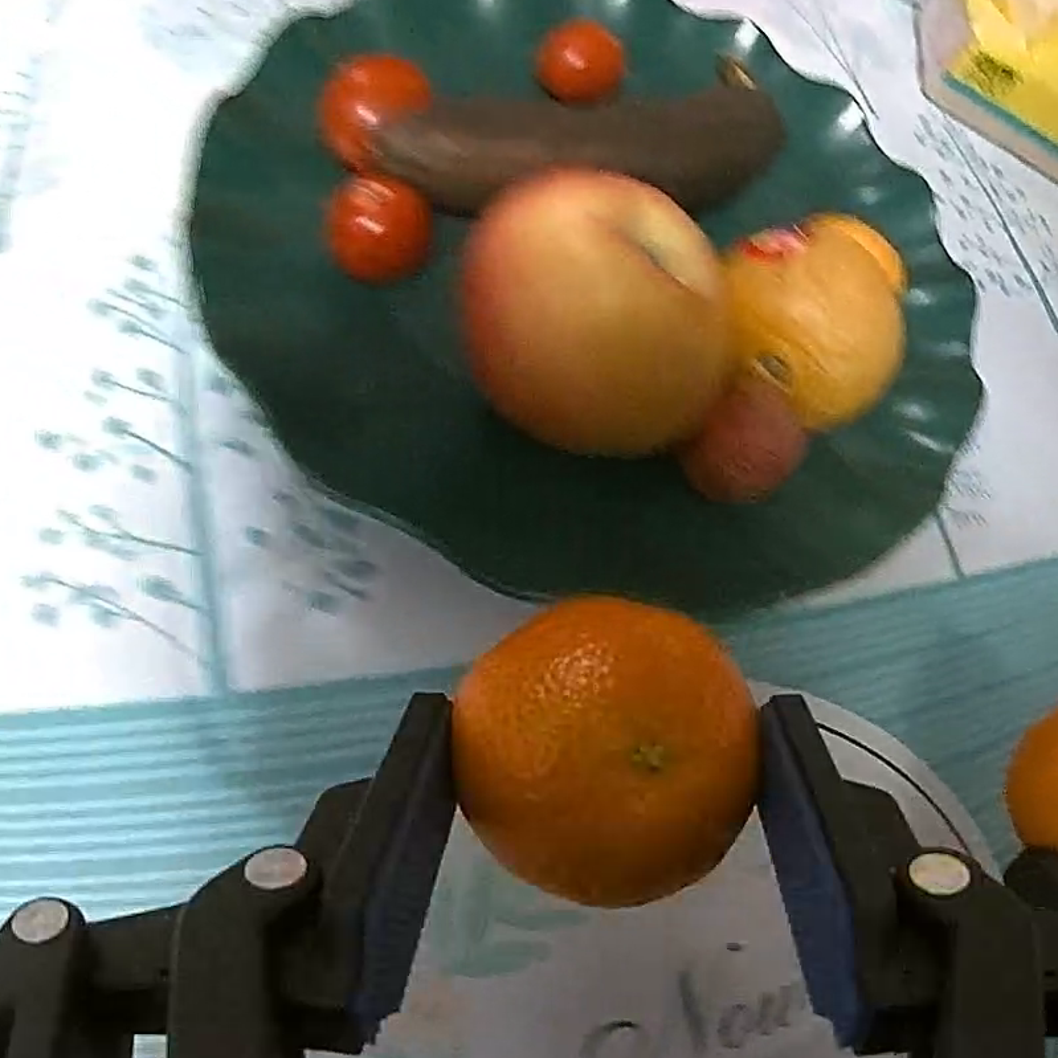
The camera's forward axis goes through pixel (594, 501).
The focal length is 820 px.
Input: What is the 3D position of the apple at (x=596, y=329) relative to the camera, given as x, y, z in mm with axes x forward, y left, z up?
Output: (155, 0, 36)
